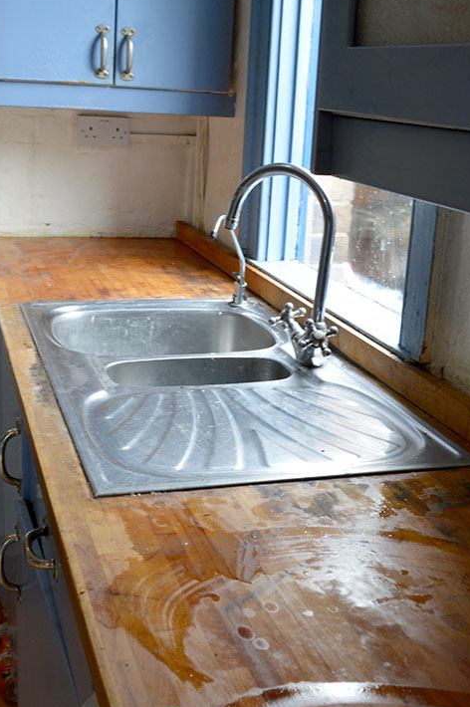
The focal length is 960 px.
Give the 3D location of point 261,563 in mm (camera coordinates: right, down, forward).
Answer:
(29, 230, 1059)

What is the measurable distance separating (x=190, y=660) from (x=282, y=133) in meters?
1.79

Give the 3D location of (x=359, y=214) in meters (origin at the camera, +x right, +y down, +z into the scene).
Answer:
(0.29, -0.32, 2.19)

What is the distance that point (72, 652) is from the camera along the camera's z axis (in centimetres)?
118

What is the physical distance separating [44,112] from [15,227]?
1.18ft

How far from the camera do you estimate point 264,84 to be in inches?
96.6

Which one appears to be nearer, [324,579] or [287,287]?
[324,579]

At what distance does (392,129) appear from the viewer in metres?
0.93

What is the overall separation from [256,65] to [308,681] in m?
1.94

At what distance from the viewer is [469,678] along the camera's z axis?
862mm

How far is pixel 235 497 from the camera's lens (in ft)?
4.04

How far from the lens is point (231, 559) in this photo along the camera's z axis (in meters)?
1.07

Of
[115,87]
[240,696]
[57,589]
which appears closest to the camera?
[240,696]

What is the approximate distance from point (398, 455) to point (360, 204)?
944mm

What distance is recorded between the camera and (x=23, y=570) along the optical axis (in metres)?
1.62

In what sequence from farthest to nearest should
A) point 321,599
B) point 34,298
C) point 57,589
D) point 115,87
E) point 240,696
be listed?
point 115,87
point 34,298
point 57,589
point 321,599
point 240,696

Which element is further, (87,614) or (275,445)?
(275,445)

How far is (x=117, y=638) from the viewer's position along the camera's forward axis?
0.91 m

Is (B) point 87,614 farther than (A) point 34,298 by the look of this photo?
No

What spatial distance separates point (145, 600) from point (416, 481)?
18.3 inches

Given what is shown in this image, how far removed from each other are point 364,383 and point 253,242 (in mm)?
903

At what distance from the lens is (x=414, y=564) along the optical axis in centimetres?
107

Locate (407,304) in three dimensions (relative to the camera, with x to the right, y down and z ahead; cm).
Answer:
(30, -9, 167)
